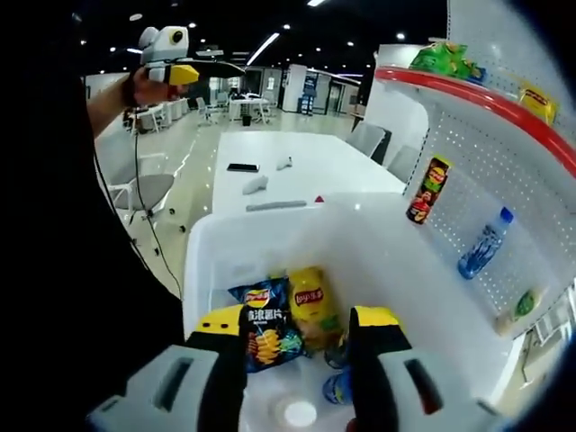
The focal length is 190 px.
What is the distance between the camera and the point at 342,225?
1.275 feet

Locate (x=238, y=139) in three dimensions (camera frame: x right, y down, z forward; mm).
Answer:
(-462, -605, 1367)

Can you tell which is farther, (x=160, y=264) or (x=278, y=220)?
(x=160, y=264)

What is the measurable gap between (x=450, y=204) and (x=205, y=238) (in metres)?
0.653

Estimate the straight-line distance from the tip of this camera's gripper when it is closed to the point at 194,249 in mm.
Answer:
189

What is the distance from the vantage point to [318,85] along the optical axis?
587.2cm

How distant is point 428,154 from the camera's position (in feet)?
1.663

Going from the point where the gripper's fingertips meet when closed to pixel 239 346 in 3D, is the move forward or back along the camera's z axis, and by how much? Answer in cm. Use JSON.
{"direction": "back", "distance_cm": 6.3}

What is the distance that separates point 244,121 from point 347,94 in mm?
4172

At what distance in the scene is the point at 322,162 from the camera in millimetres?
1185

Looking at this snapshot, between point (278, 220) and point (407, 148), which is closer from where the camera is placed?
point (278, 220)

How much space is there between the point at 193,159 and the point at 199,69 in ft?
10.290

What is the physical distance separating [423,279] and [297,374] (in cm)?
33.3

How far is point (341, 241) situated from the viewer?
39.1cm

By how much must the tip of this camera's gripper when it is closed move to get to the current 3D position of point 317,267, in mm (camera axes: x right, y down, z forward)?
(39, 68, 317)

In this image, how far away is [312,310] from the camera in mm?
361

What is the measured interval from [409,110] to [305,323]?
9.733ft

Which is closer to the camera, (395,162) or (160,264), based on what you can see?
(160,264)

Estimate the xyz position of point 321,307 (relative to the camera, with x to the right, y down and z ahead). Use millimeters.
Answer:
(54, 193, 369)

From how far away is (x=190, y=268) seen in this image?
0.212m

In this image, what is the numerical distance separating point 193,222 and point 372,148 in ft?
5.970

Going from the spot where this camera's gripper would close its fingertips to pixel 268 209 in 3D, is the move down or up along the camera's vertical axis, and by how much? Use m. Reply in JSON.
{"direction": "up", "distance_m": 0.068}

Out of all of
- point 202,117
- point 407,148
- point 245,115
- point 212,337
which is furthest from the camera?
point 202,117

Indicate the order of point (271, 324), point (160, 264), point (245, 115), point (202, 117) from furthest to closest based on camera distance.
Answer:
point (202, 117) → point (245, 115) → point (160, 264) → point (271, 324)

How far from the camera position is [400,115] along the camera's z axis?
2275mm

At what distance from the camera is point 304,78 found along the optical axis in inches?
221.43

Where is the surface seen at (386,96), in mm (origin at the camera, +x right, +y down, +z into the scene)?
(1482, -1974, 2418)
